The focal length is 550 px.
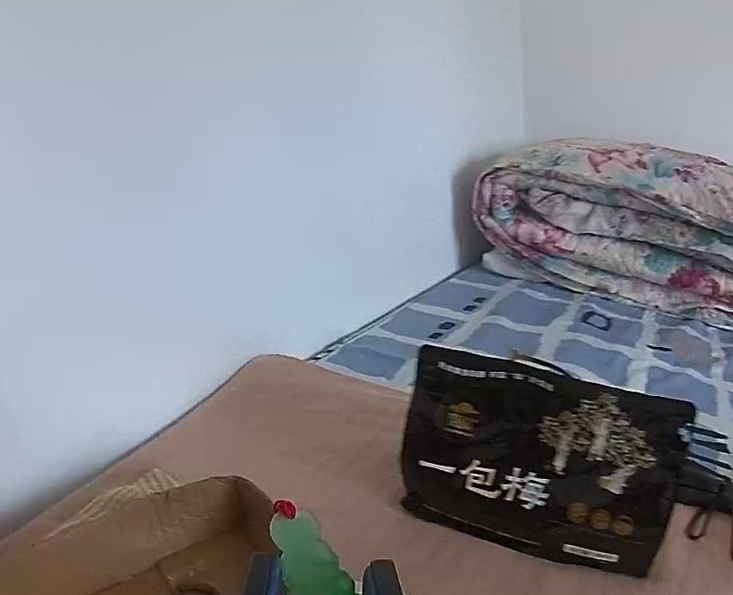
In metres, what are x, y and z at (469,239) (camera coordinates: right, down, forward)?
(0.242, -0.143, 1.291)

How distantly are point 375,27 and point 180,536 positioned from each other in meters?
0.807

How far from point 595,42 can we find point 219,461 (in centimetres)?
146.6

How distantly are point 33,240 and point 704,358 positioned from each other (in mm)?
978

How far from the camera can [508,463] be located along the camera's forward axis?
0.421 m

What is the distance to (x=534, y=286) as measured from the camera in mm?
1131

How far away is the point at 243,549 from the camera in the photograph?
394 mm

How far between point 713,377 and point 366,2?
0.808 meters

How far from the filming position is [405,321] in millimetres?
948

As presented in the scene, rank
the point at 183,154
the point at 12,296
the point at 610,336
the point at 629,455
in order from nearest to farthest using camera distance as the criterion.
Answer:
the point at 629,455 → the point at 12,296 → the point at 183,154 → the point at 610,336

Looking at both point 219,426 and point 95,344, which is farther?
point 219,426

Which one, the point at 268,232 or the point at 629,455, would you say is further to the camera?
the point at 268,232

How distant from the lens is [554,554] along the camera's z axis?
39.8 cm

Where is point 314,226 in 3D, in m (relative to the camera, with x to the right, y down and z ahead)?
(-0.073, -0.105, 0.794)

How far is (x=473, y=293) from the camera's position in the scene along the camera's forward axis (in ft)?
3.537

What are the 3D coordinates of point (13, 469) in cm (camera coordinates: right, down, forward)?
(-34.1, 15.1, 43.3)

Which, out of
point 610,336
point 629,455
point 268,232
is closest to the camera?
point 629,455

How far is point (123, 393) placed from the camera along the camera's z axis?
1.789 ft

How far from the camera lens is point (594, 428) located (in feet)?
1.277

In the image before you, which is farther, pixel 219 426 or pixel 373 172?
pixel 373 172

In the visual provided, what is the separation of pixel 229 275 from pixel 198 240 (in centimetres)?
6.9

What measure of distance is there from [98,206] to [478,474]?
0.432 meters

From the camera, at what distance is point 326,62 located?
756 mm
